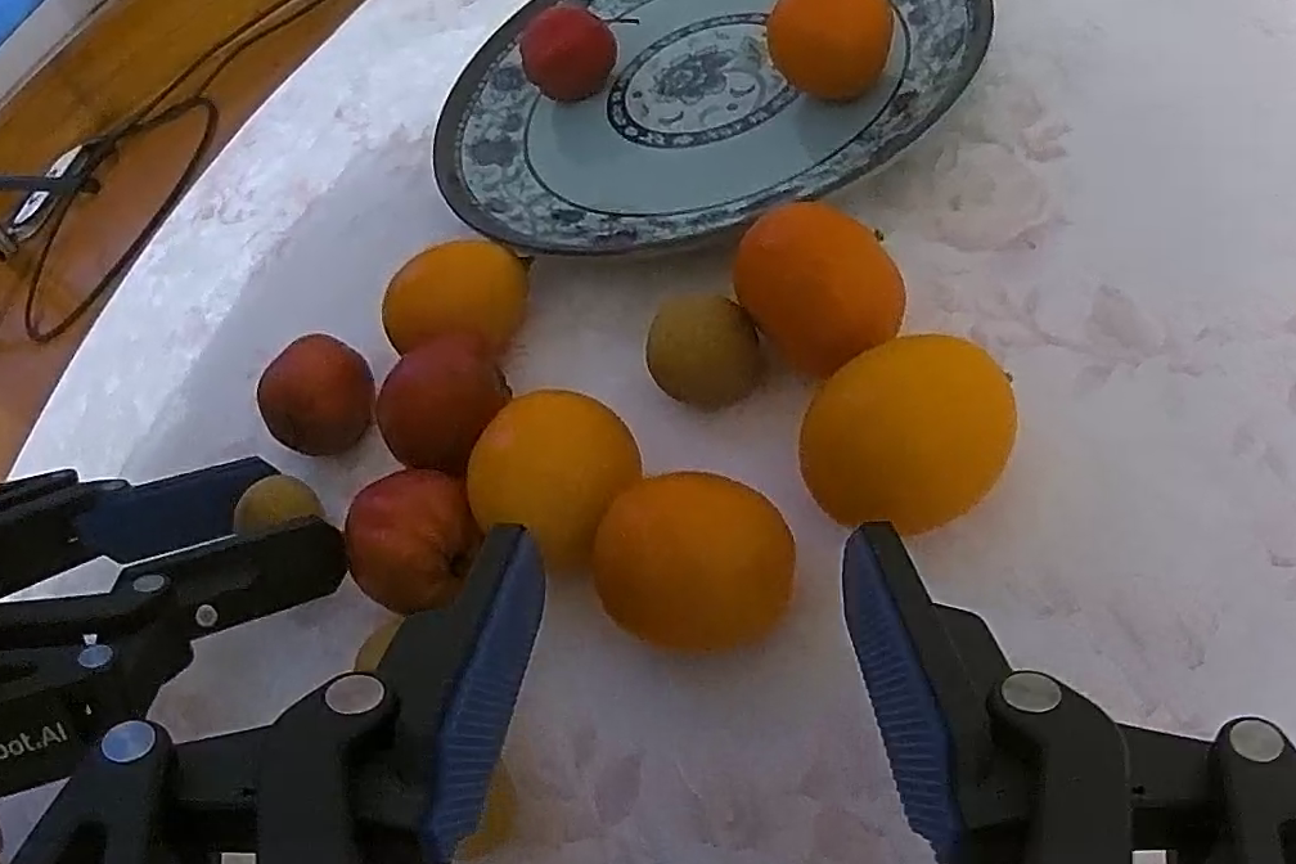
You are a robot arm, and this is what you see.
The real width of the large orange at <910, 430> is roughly 3.9 cm.
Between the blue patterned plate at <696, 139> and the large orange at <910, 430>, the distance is 12.4 cm.
